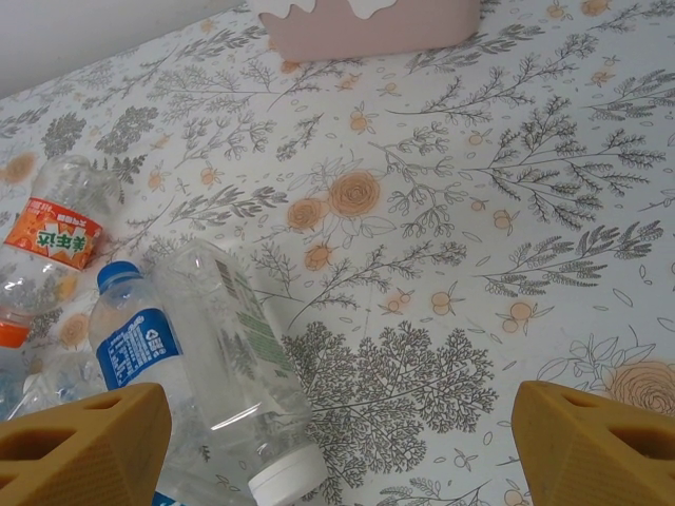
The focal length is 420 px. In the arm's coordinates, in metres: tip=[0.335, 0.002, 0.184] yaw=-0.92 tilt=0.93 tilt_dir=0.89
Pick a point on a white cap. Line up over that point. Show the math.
White cap: at (288, 478)
Spot straight below the gripper: (427, 428)
Offset right in the image ≈ -0.064 m
Offset up in the image ≈ -0.024 m
Image right, in the arm's axes = (cos(yaw), sin(yaw)) = (cos(-0.92), sin(-0.92)) = (0.606, -0.796)
Image up, in the arm's axes = (-sin(yaw), cos(yaw)) = (0.796, 0.606)
Move = offset right · image right + offset up · image up = -0.064 · (0.606, -0.796) + (-0.024) · (0.796, 0.606) = (-0.058, 0.036) m
Goal = tip + move = (0.335, 0.002) + (-0.058, 0.036) = (0.277, 0.038) m
Distance to move = √((-0.058)² + 0.036²) = 0.068 m
Lined up to begin with (within 0.02 m)? 0.068 ≥ 0.02, so no
